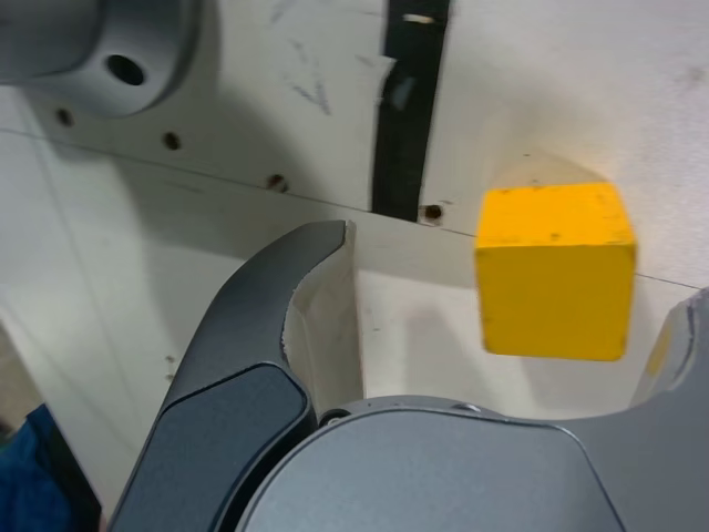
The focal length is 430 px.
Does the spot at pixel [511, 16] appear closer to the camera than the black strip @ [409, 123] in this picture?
Yes
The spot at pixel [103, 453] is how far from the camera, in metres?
I'd say 0.41 m.
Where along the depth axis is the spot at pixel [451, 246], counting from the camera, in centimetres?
Roughly 17 cm.
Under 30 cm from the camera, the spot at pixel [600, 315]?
Yes
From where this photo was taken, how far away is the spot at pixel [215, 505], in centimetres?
It's 6 cm away.
